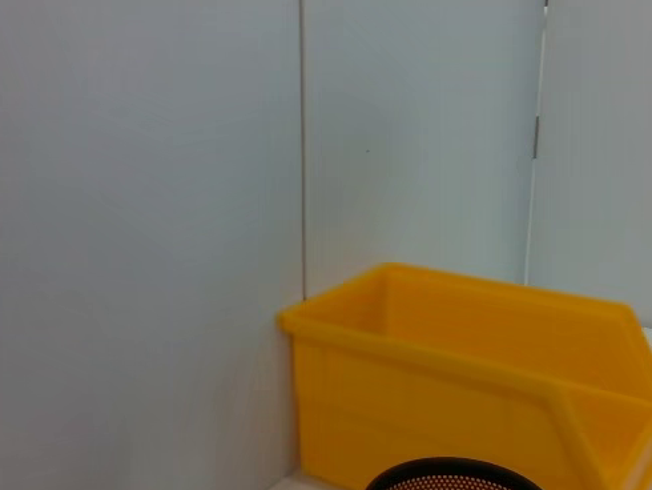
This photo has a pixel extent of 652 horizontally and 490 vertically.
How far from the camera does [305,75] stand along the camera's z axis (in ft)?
1.657

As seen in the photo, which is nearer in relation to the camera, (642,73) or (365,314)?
(365,314)

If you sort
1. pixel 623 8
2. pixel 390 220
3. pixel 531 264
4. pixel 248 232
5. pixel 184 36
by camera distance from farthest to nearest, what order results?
pixel 531 264 → pixel 623 8 → pixel 390 220 → pixel 248 232 → pixel 184 36

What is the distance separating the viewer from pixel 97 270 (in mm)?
393

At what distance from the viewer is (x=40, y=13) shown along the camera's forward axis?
34.7 cm

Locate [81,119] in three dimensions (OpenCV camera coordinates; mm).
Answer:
(-111, -57, 372)

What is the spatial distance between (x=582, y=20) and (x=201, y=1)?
49.4 centimetres

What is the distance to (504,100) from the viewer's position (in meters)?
0.769

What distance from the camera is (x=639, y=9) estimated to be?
2.495ft

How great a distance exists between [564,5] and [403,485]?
1.913 feet

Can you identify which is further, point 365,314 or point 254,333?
point 365,314

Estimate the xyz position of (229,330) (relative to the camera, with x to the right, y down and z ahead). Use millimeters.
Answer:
(-57, 51, 481)

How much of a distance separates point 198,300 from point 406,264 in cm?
20.7

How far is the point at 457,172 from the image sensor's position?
2.327 feet

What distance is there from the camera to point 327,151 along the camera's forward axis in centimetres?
53.8

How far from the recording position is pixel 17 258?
356mm

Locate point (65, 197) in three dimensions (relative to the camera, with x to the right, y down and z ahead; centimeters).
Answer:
(-11.8, -2.1, 37.1)

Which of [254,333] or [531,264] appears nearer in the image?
[254,333]

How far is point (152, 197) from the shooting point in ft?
1.360

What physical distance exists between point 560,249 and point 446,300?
31.4cm

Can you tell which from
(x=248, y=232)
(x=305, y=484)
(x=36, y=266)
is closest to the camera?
(x=36, y=266)

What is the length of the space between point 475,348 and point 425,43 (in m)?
0.236

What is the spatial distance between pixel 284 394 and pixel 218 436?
0.062 metres
